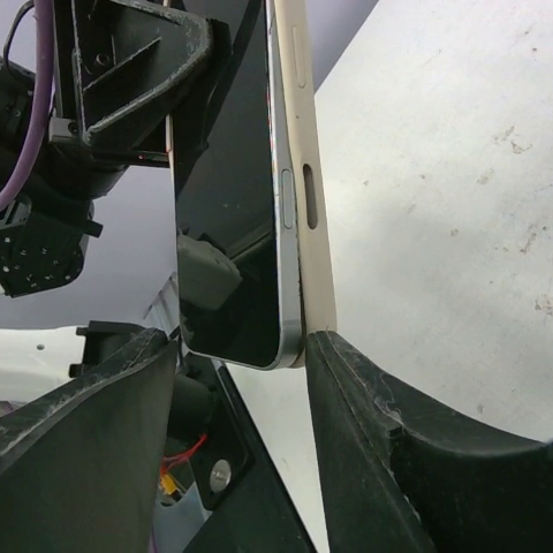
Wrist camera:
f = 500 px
teleop check: sideways distance from claw to the bare phone?
Right: 0.5 cm.

find the forward offset of the bare phone from the fingertips along the gripper's pointing direction
2.3 cm.

